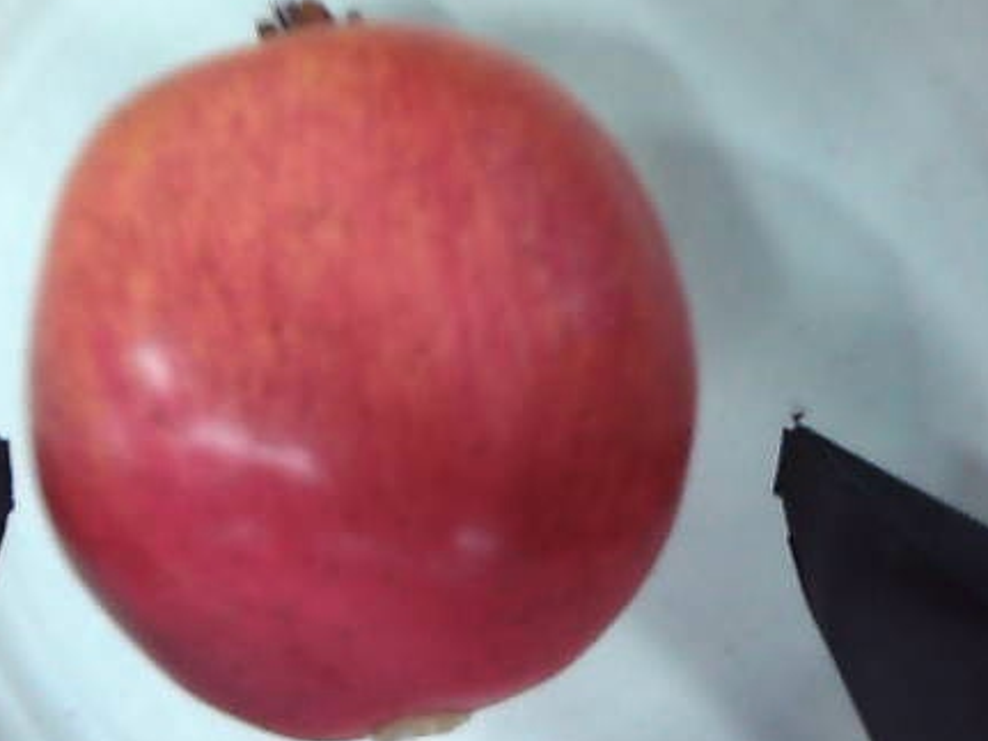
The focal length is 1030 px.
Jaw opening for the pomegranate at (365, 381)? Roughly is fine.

Probably around 7 cm.

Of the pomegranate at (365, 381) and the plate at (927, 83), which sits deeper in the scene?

It would be the plate.

